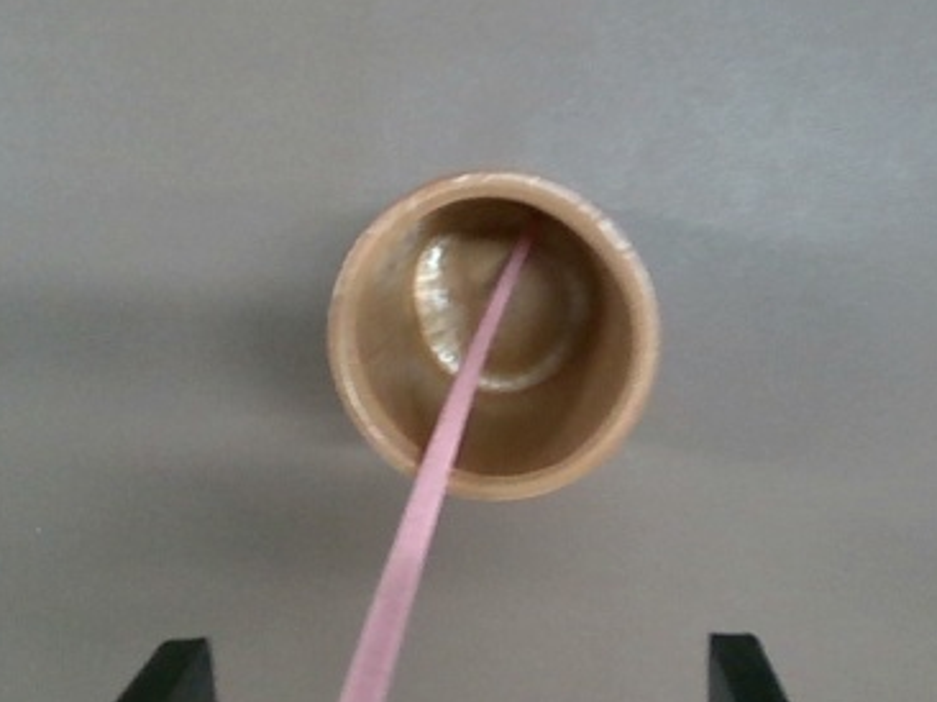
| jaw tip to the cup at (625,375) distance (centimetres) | 10.4 |
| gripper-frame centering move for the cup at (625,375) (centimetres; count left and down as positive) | (-3.7, -3.2) |
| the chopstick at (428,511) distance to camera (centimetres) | 21.4 |
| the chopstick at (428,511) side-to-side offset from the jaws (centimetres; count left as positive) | 1.0 |
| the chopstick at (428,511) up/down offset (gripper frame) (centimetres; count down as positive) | -1.0 |
